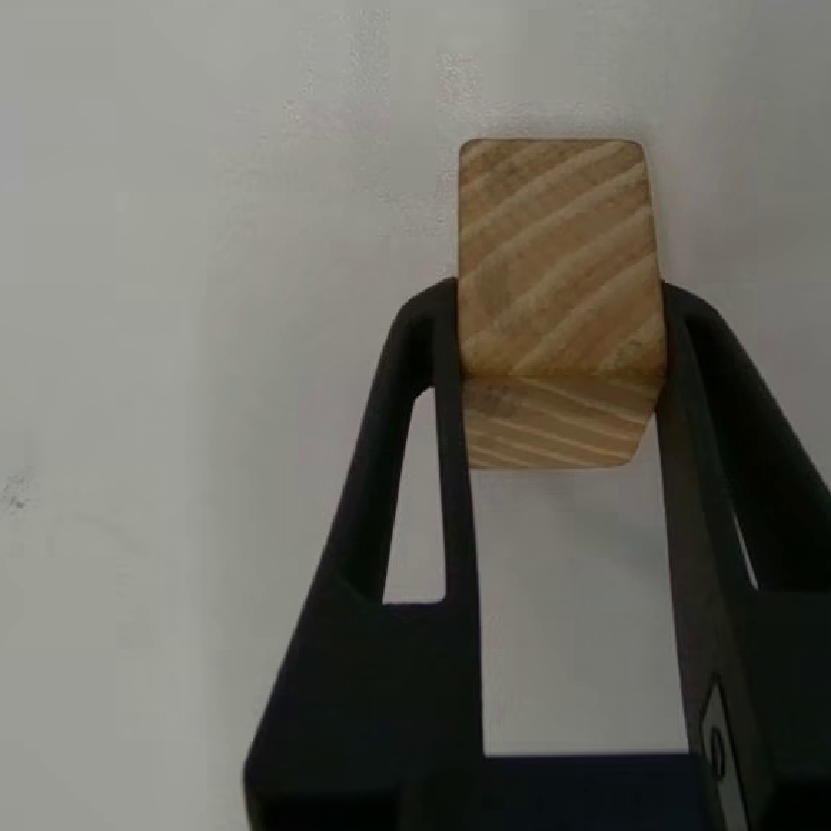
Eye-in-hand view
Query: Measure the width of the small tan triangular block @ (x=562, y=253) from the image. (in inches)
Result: The small tan triangular block @ (x=562, y=253) measures 1.0 in across.
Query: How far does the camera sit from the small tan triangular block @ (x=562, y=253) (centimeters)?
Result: The depth of the small tan triangular block @ (x=562, y=253) is 11.6 cm.
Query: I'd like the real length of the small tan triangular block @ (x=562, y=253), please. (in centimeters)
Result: The estimate for the length of the small tan triangular block @ (x=562, y=253) is 4.7 cm.
